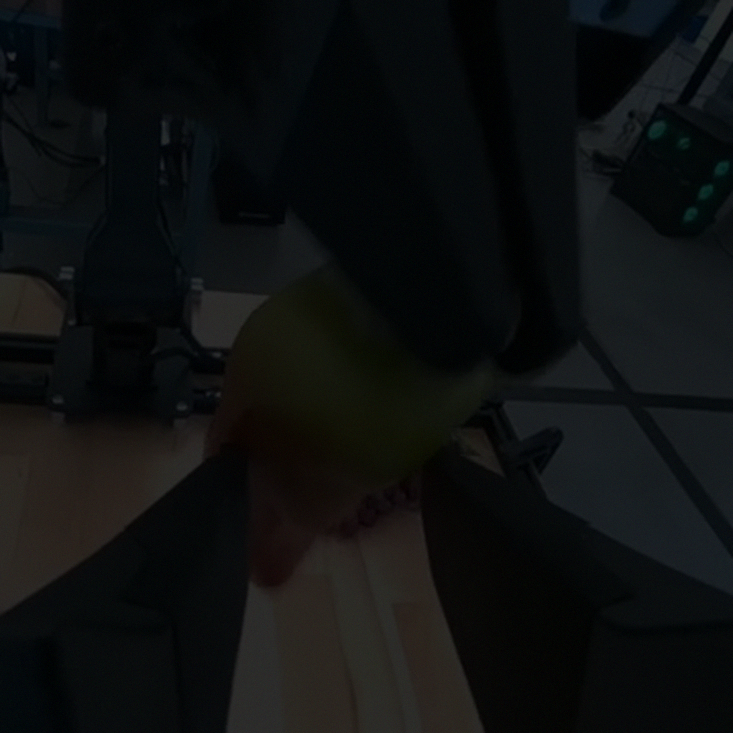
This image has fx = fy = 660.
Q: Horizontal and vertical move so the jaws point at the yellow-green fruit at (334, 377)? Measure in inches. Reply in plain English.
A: Move the gripper 0.1 inches to the left and 0.9 inches up.
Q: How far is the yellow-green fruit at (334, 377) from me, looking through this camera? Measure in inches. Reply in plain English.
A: The yellow-green fruit at (334, 377) sits about 3.4 inches away.
